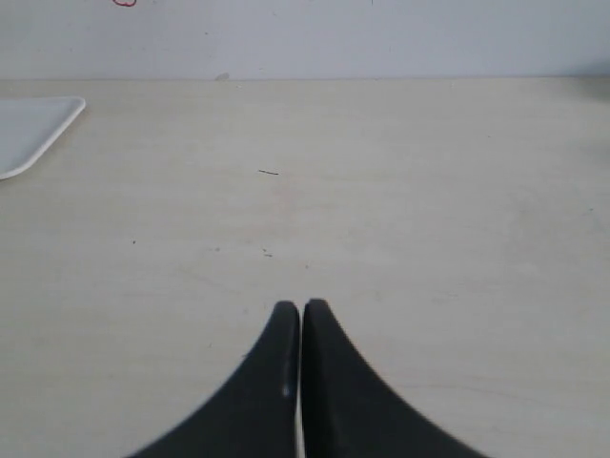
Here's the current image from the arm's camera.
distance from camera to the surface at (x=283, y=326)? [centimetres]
approximately 10 cm
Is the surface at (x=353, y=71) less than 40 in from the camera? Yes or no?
yes
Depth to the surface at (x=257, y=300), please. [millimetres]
approximately 332 mm
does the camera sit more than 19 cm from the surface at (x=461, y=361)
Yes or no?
yes
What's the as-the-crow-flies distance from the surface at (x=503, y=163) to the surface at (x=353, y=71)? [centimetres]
approximately 27 cm
